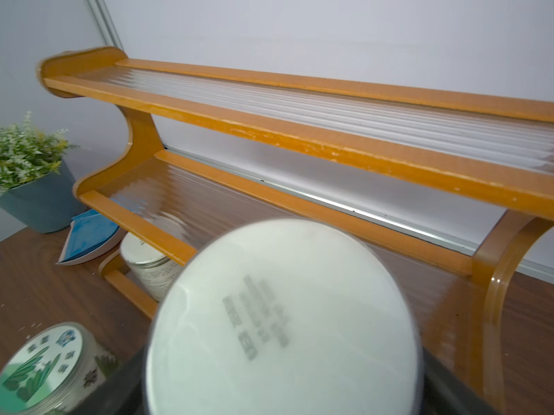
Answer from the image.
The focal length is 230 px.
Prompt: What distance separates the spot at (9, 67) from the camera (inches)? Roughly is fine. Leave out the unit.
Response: 18

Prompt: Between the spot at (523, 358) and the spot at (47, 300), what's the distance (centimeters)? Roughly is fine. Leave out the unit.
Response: 72

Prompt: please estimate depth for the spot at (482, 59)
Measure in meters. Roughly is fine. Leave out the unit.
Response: 0.30

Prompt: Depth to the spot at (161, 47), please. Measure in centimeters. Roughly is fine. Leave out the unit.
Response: 54

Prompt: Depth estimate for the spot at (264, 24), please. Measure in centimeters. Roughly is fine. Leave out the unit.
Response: 41

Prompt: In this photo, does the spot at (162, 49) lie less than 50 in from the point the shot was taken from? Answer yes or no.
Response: Yes

